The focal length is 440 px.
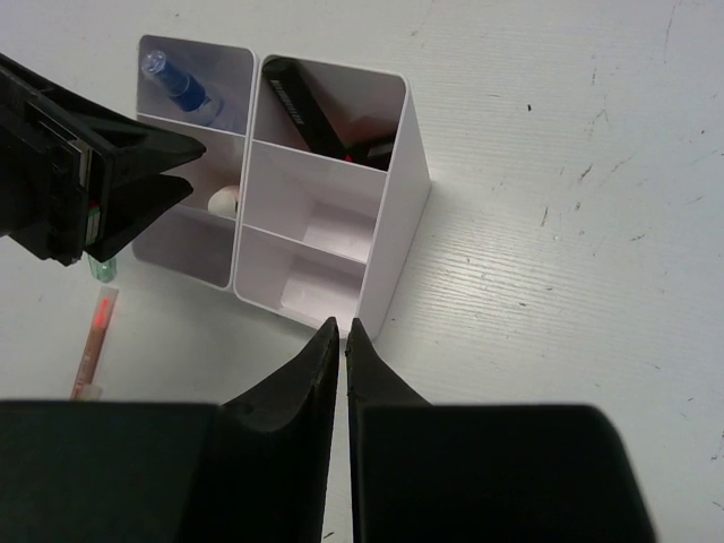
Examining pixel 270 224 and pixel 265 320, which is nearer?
pixel 270 224

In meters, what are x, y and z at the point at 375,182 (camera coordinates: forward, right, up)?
(0.272, 0.008, 0.059)

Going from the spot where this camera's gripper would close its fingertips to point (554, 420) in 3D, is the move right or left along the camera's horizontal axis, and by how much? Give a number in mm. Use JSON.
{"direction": "right", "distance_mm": 21}

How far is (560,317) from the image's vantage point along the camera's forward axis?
31.7 cm

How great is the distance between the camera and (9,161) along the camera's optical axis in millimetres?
209

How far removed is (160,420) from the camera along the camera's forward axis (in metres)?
0.033

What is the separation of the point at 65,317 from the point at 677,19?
59.3 cm

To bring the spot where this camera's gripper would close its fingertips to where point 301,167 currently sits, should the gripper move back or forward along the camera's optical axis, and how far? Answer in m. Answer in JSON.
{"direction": "forward", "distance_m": 0.145}

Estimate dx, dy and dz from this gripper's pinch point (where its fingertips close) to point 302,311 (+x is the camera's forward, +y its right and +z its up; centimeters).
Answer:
(21.8, -4.3, -1.1)

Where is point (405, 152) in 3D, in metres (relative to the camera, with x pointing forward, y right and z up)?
(0.261, 0.025, 0.074)

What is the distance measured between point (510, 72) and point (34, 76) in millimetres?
328

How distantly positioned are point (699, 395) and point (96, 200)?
0.383m

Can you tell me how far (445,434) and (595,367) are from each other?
31.8 centimetres

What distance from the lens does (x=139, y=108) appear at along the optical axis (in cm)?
30.8

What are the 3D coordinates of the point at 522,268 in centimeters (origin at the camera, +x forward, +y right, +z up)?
(33.1, 11.9, 0.7)

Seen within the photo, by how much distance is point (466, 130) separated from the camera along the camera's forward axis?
0.362 meters

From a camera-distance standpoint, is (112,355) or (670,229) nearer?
(670,229)

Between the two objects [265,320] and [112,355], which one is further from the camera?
[112,355]

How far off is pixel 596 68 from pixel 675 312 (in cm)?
19.6

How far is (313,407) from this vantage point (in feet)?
0.264

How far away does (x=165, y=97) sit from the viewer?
315 mm

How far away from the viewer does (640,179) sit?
1.050 feet

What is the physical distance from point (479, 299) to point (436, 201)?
86 mm

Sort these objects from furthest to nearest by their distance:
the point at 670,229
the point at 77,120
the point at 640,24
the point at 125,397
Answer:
the point at 125,397
the point at 640,24
the point at 670,229
the point at 77,120

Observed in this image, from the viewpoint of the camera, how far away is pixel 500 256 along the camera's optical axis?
1.103 ft

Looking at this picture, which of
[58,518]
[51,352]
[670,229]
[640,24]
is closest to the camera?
[58,518]

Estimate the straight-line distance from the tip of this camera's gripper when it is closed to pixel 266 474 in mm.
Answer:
99
